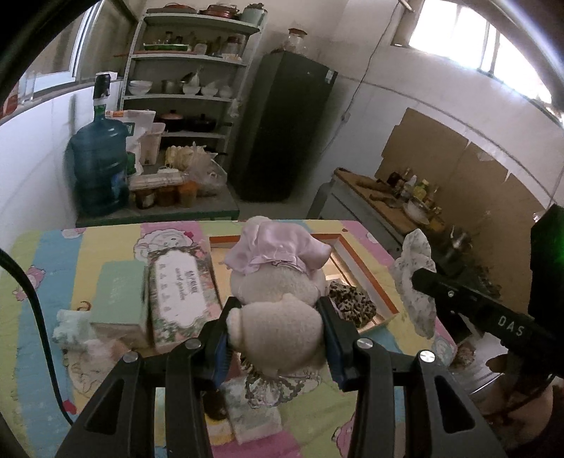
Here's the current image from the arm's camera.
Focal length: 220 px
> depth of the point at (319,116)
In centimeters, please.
169.8
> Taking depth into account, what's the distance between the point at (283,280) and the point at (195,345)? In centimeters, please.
5.3
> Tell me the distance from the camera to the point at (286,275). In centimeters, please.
10.9
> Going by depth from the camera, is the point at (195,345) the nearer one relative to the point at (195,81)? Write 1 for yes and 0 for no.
1
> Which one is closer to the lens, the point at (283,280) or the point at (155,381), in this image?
point at (155,381)
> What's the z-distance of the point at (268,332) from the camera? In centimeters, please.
8.7
